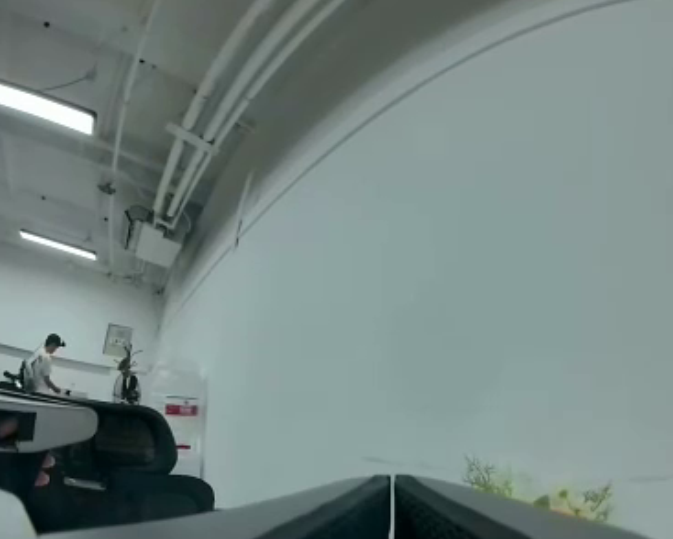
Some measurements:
Camera distance of the spot at pixel (637, 389)? Answer: ~19.6 centimetres.
does the spot at pixel (184, 437) sit further than 300 centimetres away from the lens
Return a boolean. Answer: False
The spot at pixel (241, 363) or the spot at pixel (310, 420): which one is nearer the camera? Answer: The spot at pixel (310, 420).
What's the distance between the spot at pixel (565, 538) and the spot at pixel (367, 325)? Answer: ~59.9 centimetres.
how far the spot at pixel (241, 363) from the spot at pixel (637, 389) Answer: ~125.3 centimetres.
Which is the far one, the spot at pixel (558, 334) or the spot at pixel (367, 325)? Answer: The spot at pixel (367, 325).
What depth does the camera see the spot at pixel (565, 538) at? Answer: ~3.1 centimetres.
Please estimate how far the spot at pixel (184, 437) lies from the spot at pixel (310, 420). Answer: ~105.2 centimetres.
